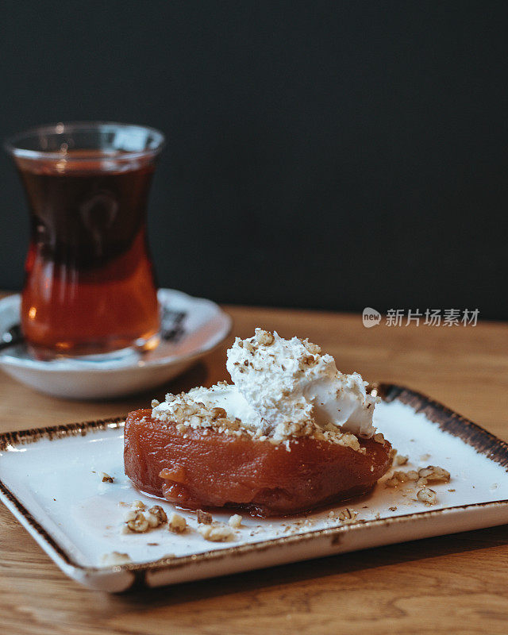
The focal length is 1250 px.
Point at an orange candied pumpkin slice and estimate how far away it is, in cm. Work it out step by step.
Location: (245, 468)
Edge pixels: (124, 459), (379, 478)
Apparent size = sqrt((379 - 124)^2 + (478 - 459)^2) = 256 px
Real size ≈ 8.7 cm
Depth = focal length * real size / apparent size = 1250 * 8.7 / 256 = 42.5 cm
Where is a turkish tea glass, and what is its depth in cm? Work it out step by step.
Location: (88, 238)
Edge pixels: (86, 122), (90, 354)
Apparent size = sqrt((90 - 86)^2 + (354 - 122)^2) = 232 px
Real size ≈ 10.2 cm
Depth = focal length * real size / apparent size = 1250 * 10.2 / 232 = 55.0 cm
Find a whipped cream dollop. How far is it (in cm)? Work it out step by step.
Location: (284, 390)
Edge pixels: (155, 405), (376, 400)
Apparent size = sqrt((376 - 155)^2 + (405 - 400)^2) = 221 px
Real size ≈ 7.7 cm
Depth = focal length * real size / apparent size = 1250 * 7.7 / 221 = 43.6 cm
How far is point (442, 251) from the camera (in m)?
0.726
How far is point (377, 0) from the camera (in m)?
0.677
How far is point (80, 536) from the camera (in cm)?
40.4
